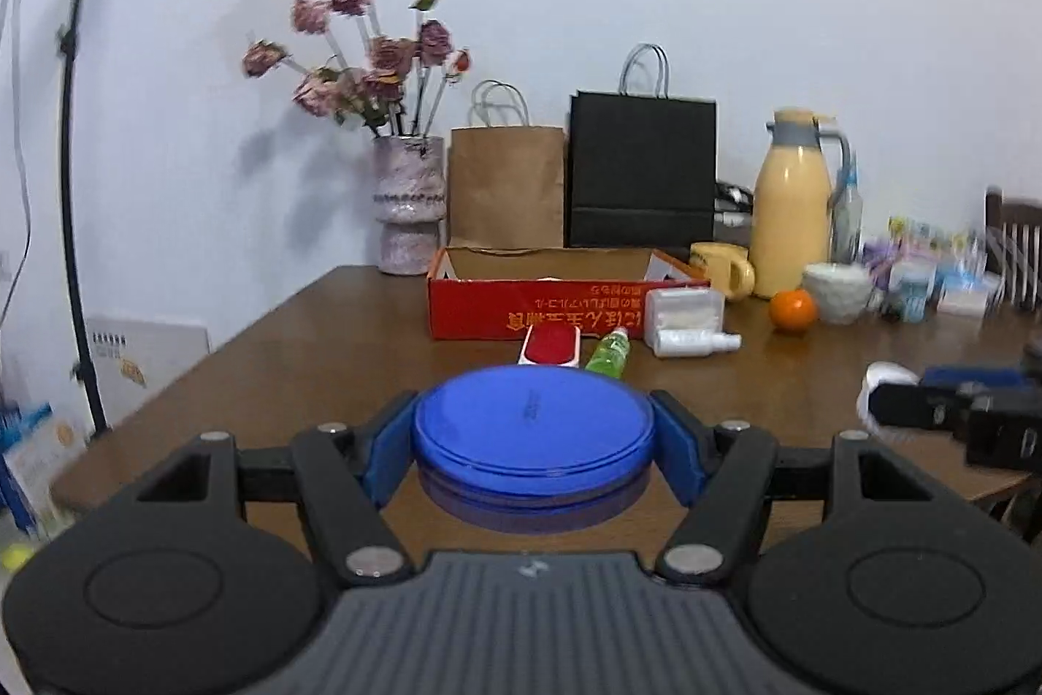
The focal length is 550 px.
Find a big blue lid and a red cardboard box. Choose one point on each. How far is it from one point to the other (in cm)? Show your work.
Big blue lid: at (521, 428), depth ≈ 12.6 cm
Red cardboard box: at (488, 297), depth ≈ 59.4 cm
Difference in the image plane ≈ 4.8 cm
Depth difference = 59.4 − 12.6 = 46.8 cm
Total distance = √(difference in the image plane² + depth difference²) = √(4.8² + 46.8²) = 47.0 cm
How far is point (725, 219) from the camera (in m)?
0.922
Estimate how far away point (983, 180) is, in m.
1.023
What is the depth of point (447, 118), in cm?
98.5
